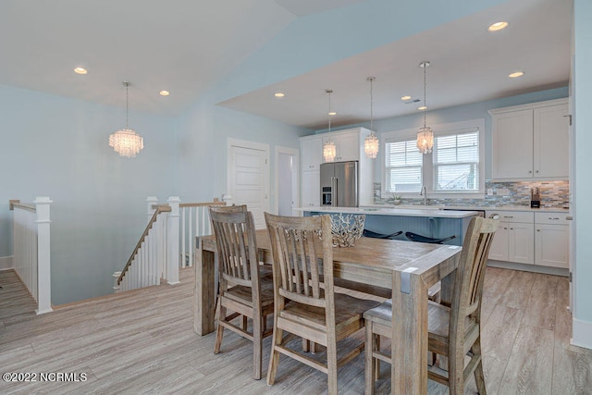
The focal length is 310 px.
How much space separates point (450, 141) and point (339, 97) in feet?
7.28

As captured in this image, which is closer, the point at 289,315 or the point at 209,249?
the point at 289,315

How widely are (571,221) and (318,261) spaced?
263cm

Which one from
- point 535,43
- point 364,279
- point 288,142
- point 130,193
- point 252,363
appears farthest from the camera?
point 288,142

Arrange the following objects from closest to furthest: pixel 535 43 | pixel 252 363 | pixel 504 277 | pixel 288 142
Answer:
pixel 252 363, pixel 535 43, pixel 504 277, pixel 288 142

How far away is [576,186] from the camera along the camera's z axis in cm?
236

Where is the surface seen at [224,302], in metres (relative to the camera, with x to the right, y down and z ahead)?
(-0.51, 0.74, 2.18)

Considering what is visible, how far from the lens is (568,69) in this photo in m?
3.83

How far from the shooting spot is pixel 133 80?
187 inches

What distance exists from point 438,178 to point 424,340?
4769 millimetres

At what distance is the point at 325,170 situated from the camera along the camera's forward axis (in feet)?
21.3

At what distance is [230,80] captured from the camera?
4.92m

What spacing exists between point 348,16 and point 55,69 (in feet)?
13.0

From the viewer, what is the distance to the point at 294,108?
5508 mm

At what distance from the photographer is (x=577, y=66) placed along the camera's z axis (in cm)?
235

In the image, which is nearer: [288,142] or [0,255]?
[0,255]

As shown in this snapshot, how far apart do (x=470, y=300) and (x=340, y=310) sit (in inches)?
26.6

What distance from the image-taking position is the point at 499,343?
2334 millimetres

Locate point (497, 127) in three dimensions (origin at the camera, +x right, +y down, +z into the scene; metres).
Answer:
(3.10, -1.08, 4.75)

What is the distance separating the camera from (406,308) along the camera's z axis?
139 centimetres

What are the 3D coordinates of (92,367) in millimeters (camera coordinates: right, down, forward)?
(-1325, 1110, 2012)

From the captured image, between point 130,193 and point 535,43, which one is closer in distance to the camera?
point 535,43

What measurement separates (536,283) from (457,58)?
2.93m
